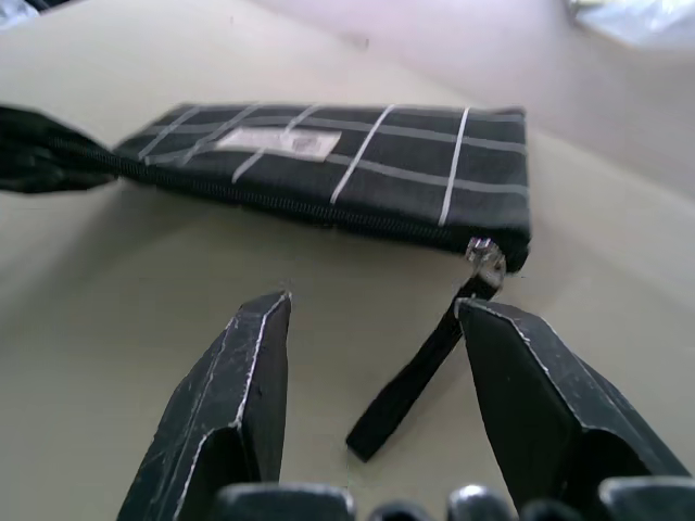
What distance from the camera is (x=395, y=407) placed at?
0.128m

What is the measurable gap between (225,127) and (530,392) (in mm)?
186

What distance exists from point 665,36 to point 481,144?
14.8cm

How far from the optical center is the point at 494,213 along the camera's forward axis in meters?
0.138

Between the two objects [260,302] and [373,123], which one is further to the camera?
[373,123]

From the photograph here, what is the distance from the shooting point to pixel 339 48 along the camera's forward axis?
0.282 metres

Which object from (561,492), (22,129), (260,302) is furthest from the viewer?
(22,129)

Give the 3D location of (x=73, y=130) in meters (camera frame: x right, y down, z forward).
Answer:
(-0.118, -0.057, 0.185)

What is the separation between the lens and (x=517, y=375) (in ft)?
0.231

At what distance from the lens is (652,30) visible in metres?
0.229

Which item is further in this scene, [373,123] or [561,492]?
[373,123]

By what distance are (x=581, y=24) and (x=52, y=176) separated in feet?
0.968

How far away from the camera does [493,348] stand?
0.080m

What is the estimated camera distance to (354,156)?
6.60 inches

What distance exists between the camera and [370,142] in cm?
17.6

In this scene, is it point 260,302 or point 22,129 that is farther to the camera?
point 22,129

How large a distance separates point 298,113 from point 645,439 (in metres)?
0.194

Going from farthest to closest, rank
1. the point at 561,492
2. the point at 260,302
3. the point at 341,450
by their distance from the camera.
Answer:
1. the point at 341,450
2. the point at 260,302
3. the point at 561,492

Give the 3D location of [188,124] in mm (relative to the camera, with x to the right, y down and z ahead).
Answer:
(-79, -69, 217)

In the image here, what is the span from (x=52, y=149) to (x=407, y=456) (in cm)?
18.6

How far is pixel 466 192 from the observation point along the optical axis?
0.481 feet

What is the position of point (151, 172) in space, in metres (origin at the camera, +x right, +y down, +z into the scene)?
(-0.080, -0.037, 0.178)

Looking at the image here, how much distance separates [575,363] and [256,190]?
4.90 inches
